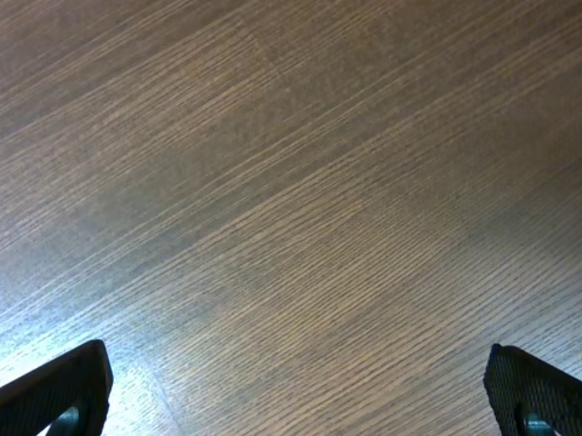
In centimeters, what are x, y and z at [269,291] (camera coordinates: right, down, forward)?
(-1.3, 4.5, 24.2)

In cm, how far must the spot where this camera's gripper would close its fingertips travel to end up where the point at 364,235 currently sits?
15.2

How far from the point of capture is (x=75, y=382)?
0.082m

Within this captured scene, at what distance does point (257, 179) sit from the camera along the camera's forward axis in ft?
0.814

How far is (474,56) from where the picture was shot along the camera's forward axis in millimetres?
243

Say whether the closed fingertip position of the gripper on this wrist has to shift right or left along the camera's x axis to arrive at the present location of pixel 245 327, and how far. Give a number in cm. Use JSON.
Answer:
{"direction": "left", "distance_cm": 3.1}

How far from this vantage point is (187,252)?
0.248 meters

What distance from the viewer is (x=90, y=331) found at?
249 mm

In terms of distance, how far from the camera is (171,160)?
9.99 inches

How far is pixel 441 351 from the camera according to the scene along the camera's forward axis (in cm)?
23.0

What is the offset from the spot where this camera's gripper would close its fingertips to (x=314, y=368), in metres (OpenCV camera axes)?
(0.010, 0.056, 0.141)

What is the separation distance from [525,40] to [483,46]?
1.07 inches

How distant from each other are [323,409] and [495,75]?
0.232 meters

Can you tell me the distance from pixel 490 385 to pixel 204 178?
200mm

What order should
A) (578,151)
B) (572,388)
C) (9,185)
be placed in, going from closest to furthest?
1. (572,388)
2. (578,151)
3. (9,185)

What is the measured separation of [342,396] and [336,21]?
235 mm

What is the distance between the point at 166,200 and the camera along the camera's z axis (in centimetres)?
25.2

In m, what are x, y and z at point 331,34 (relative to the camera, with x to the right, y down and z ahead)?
(0.026, -0.119, 0.252)

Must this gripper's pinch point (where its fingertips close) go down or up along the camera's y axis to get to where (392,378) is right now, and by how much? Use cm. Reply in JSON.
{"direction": "down", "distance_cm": 6.1}

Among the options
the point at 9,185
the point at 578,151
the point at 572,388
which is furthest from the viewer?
the point at 9,185

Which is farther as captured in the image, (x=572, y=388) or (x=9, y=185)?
(x=9, y=185)

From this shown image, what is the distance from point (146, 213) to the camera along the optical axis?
252mm

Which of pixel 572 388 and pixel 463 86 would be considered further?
pixel 463 86

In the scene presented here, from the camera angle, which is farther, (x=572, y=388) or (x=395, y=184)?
(x=395, y=184)

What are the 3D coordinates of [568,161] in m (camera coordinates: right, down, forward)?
(0.171, -0.035, 0.233)

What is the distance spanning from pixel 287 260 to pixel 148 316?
0.093 meters

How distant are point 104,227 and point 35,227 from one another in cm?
4.6
